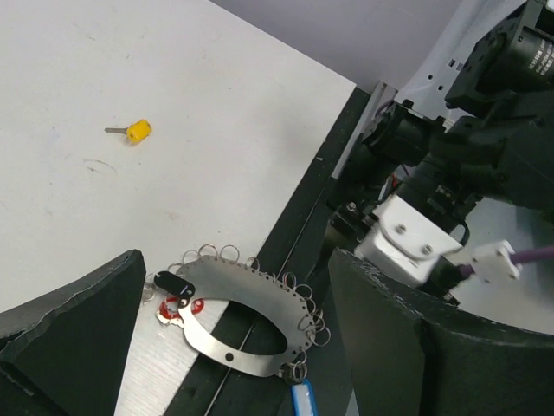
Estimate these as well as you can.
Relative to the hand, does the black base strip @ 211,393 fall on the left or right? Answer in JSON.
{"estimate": "left"}

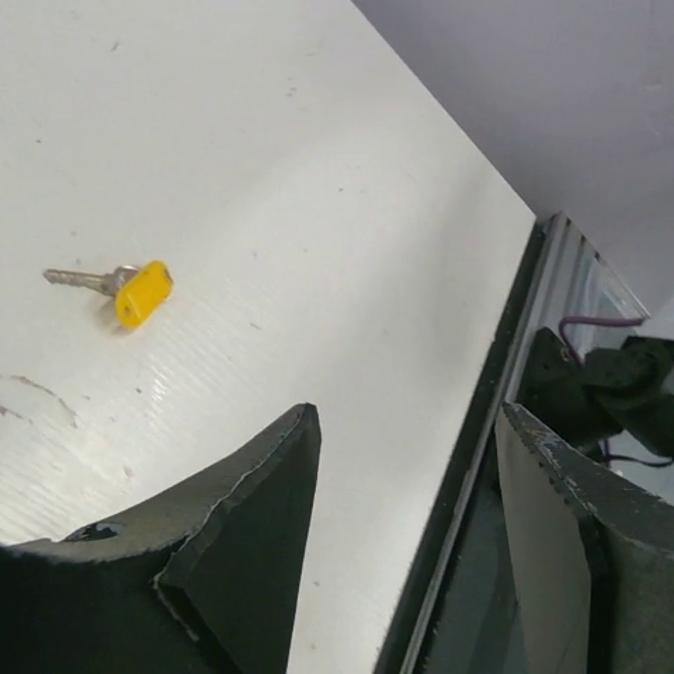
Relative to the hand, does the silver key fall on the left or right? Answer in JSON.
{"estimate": "left"}

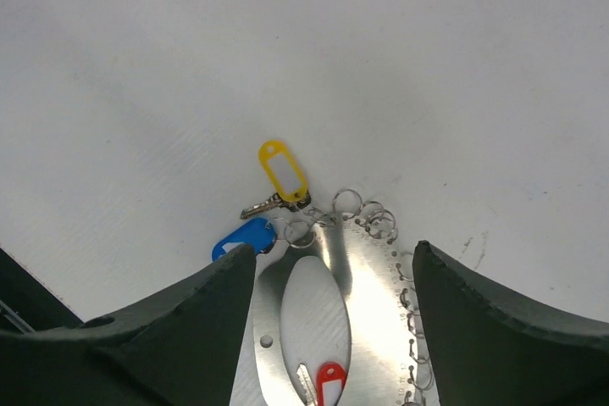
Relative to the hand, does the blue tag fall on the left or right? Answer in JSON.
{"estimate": "left"}

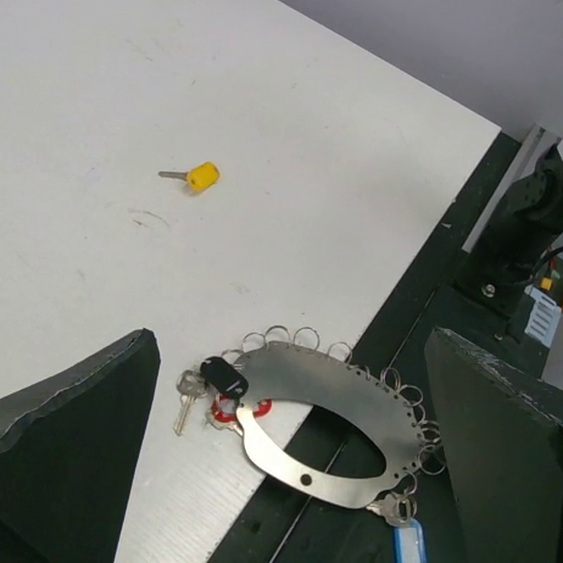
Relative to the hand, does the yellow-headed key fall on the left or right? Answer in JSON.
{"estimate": "left"}

